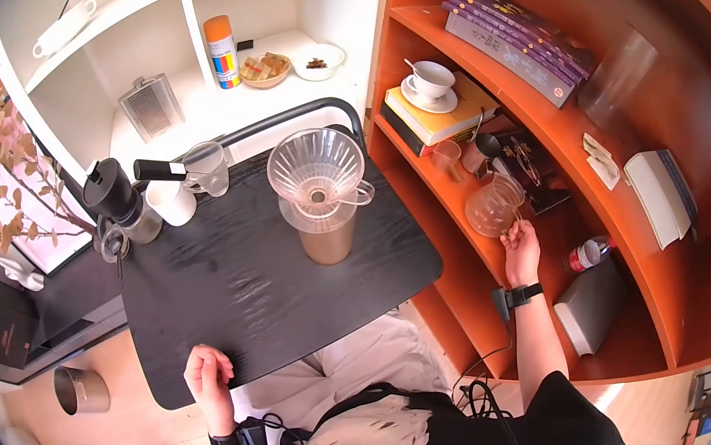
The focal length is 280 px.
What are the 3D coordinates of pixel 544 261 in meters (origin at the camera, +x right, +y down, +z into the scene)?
(0.445, 0.097, 0.549)

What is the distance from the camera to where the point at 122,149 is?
51.2 centimetres

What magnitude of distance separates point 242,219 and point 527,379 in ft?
1.91

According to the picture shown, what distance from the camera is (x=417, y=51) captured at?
0.57m

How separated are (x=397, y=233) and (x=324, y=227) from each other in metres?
0.19

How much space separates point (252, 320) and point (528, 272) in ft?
1.58

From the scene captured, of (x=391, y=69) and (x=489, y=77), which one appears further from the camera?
(x=391, y=69)

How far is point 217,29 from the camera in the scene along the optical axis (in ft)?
1.56

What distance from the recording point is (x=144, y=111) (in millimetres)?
454

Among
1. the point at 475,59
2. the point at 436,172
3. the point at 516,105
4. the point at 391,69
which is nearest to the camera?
the point at 516,105

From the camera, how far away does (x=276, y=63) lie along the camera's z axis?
1.931ft

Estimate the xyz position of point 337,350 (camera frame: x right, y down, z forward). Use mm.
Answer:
(-39, 265, 537)

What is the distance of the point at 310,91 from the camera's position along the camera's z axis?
2.009 feet

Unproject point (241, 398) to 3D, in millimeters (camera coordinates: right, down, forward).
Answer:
(-232, 358, 453)

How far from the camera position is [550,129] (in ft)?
1.04

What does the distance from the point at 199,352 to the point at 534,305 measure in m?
0.54

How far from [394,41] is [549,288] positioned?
0.65 m

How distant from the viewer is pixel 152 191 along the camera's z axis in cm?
40.7

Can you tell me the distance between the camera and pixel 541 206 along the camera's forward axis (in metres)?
0.55

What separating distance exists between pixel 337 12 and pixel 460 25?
344 mm

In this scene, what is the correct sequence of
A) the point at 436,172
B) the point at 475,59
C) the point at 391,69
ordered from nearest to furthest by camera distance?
the point at 475,59, the point at 391,69, the point at 436,172

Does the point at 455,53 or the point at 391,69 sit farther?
the point at 391,69
